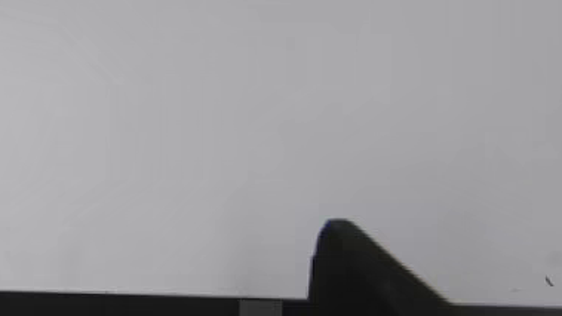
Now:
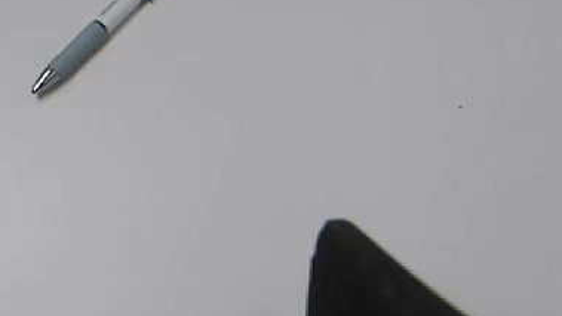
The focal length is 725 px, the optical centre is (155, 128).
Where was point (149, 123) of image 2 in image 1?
[138, 2]
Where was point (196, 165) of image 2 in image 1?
[187, 46]
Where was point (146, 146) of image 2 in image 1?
[135, 25]
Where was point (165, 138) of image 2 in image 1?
[155, 18]
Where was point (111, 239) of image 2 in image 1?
[101, 122]
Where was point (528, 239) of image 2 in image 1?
[516, 120]
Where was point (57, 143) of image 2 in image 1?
[43, 22]
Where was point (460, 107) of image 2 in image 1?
out of view
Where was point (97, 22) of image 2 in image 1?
out of view
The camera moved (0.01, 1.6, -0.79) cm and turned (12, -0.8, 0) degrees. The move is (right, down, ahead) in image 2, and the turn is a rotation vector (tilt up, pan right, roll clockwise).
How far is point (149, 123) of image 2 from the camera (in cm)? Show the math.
In image 1: (138, 2)
Lens distortion: small
With the camera's turn undone = (138, 2) rotated by (-12, 0.8, 0) degrees = (148, 155)
Parallax in y = 155 - 123 = 32 px
Pixels from centre = 155 - 128 = 27 px
Depth = (focal length * move down - pixels from centre * move ahead) / parallax = (725 * 1.6 - 27 * (-0.79)) / 32 = (1160 - (-21.33)) / 32 = 1181.33 / 32 = 36.9 cm
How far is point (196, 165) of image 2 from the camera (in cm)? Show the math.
In image 1: (187, 46)
Lens distortion: small
With the camera's turn undone = (187, 46) rotated by (-12, 0.8, 0) degrees = (197, 198)
Parallax in y = 198 - 165 = 33 px
Pixels from centre = 198 - 128 = 70 px
Depth = (focal length * move down - pixels from centre * move ahead) / parallax = (725 * 1.6 - 70 * (-0.79)) / 33 = (1160 - (-55.3)) / 33 = 1215.3 / 33 = 36.8 cm
